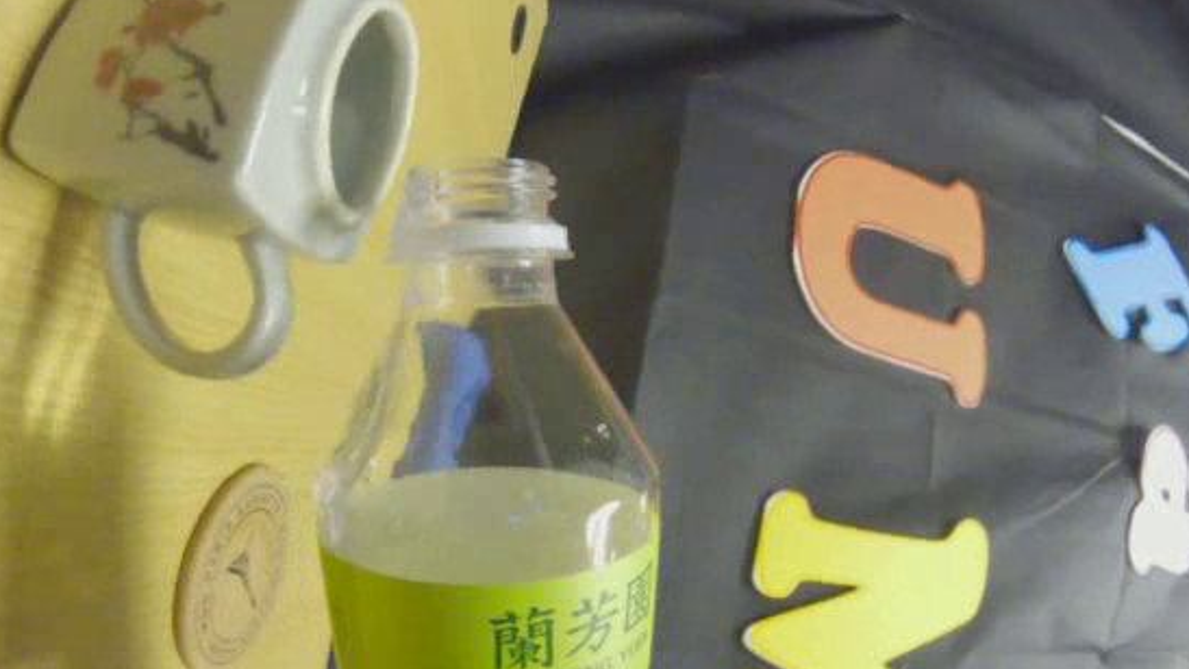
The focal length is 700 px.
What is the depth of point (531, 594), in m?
0.10
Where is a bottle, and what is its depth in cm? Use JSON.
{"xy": [483, 485], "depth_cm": 10.1}
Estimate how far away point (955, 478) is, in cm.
70.2
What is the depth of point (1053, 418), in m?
0.74
